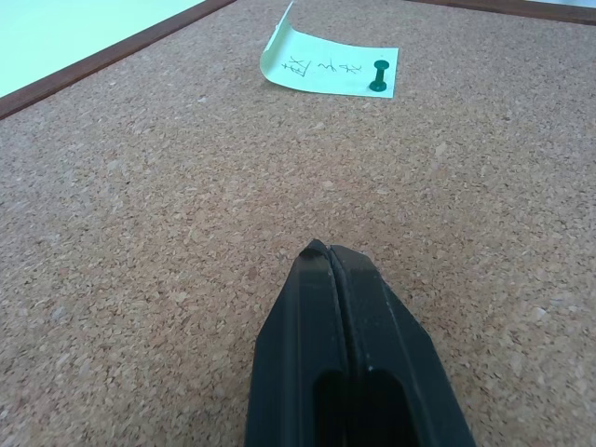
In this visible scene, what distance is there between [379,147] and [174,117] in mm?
93

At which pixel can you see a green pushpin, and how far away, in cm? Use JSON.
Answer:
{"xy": [379, 77], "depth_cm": 16.7}

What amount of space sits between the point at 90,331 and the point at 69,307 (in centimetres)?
1.2

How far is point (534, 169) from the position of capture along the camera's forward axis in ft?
0.418

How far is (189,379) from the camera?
0.292ft

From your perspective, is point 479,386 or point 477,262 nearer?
point 479,386

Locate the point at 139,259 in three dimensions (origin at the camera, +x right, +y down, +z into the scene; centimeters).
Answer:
(-4.9, 1.0, 11.4)

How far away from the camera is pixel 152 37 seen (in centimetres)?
22.6

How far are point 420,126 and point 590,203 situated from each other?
0.064 m

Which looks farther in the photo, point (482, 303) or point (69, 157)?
point (69, 157)

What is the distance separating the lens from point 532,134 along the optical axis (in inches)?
5.53

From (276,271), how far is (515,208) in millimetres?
79

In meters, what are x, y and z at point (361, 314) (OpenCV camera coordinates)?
(0.012, 0.017, 0.069)

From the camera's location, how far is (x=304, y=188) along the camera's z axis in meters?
0.129

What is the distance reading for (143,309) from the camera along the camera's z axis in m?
0.102

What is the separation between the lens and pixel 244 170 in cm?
13.8

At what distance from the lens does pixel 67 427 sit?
0.084 meters

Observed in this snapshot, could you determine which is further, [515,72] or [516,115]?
[515,72]
